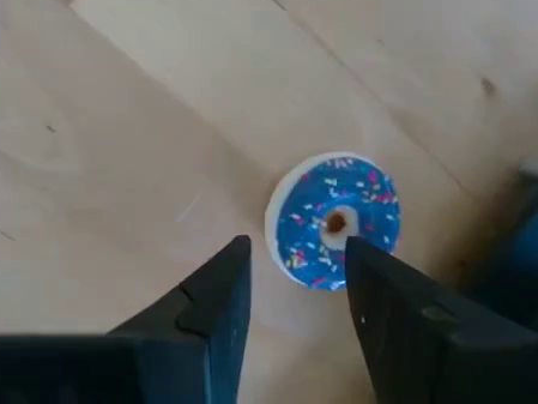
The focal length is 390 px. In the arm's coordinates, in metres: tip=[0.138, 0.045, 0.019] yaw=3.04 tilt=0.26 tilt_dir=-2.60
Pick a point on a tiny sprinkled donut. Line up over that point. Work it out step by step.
Tiny sprinkled donut: pixel (334, 204)
Spot straight below the gripper: (289, 233)
Error right in the image ≈ 0.015 m
Error up in the image ≈ 0.009 m
Image right, in the arm's axes = (cos(yaw), sin(yaw)) = (cos(3.04), sin(3.04)) = (-0.995, 0.101)
Image up, in the arm's axes = (-sin(yaw), cos(yaw)) = (-0.101, -0.995)
Move = error right × image right + error up × image up = 0.015 × (-0.995, 0.101) + 0.009 × (-0.101, -0.995) = (-0.016, -0.007) m
Goal = tip + move = (0.138, 0.045) + (-0.016, -0.007) = (0.122, 0.038) m
Distance to move = √((-0.016)² + (-0.007)²) = 0.017 m
Lined up to begin with (within 0.02 m)? 0.017 < 0.02, so yes
